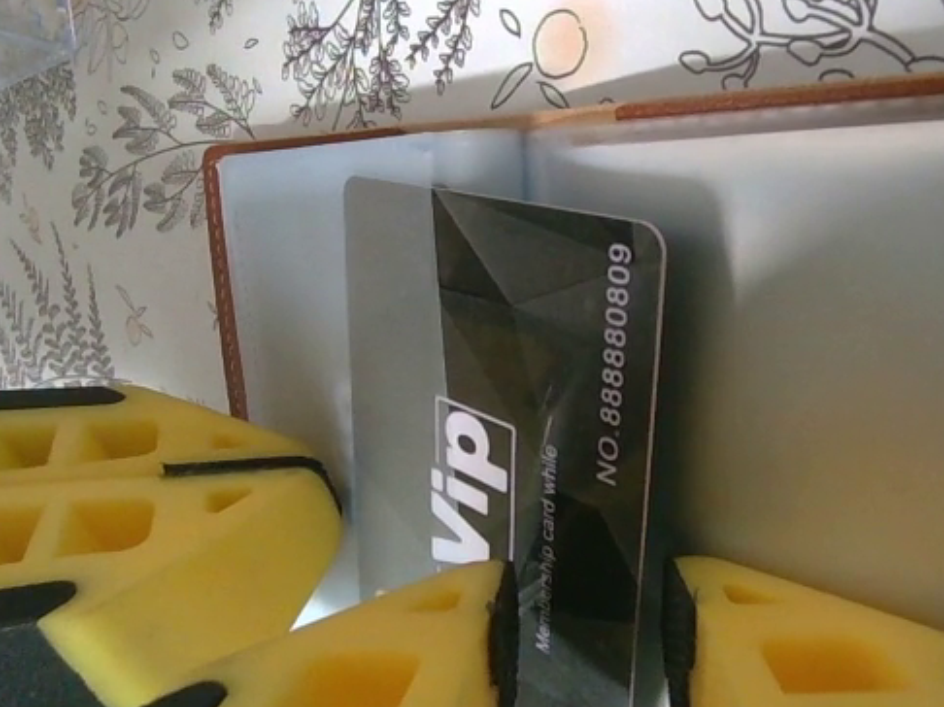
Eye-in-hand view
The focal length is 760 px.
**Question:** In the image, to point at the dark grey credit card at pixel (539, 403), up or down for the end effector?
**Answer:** up

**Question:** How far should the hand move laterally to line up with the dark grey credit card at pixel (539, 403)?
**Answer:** 6 millimeters left

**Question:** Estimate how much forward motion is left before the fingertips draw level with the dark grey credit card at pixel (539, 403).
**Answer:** about 7 millimeters

